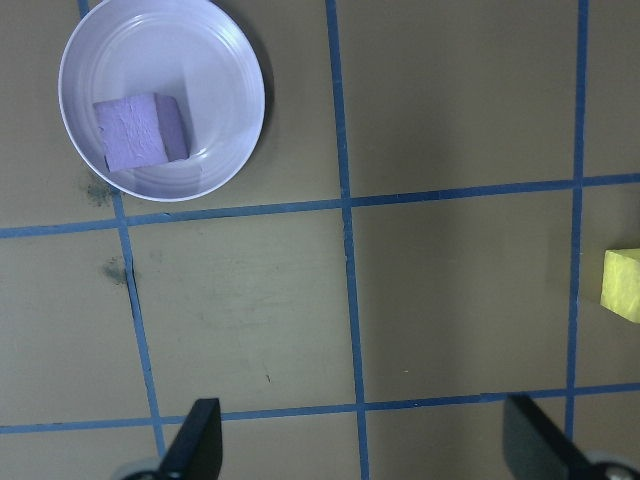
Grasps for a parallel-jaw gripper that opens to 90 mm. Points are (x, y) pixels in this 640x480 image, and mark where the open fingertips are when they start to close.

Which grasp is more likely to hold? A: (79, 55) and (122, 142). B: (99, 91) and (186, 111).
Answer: B

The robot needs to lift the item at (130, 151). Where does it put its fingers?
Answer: [[128, 89], [165, 176]]

